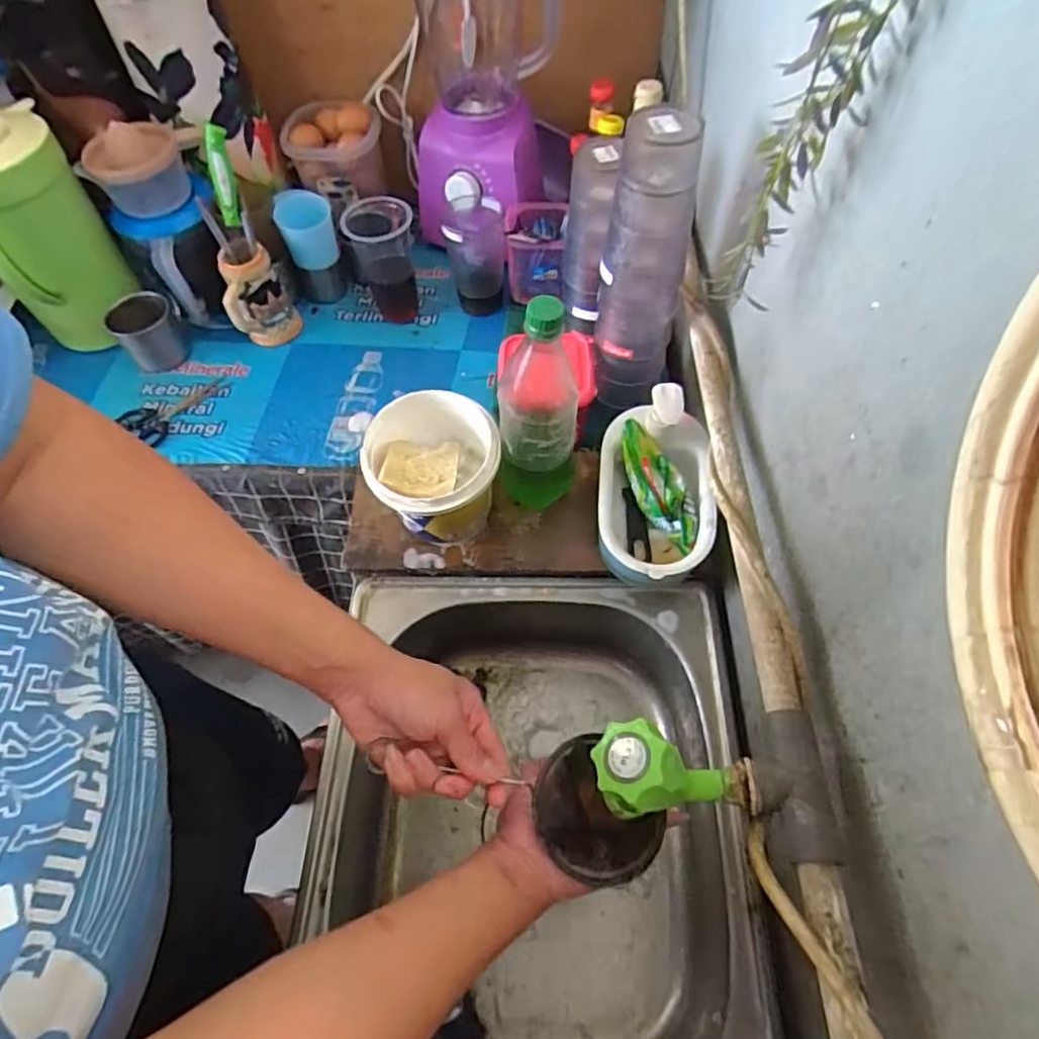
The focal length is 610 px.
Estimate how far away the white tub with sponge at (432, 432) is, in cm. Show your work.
Edges: (431, 390), (431, 542)
Real size: about 16.3 cm
Apparent size = 542 - 390 = 152 px
Distance from the camera = focal length * real size / apparent size = 610 * 16.3 / 152 = 65.4 cm
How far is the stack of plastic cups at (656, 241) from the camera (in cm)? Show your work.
Edges: (671, 105), (613, 411)
Real size: about 31.3 cm
Apparent size = sqrt((671 - 613)^2 + (411 - 105)^2) = 311 px
Distance from the camera = focal length * real size / apparent size = 610 * 31.3 / 311 = 61.4 cm
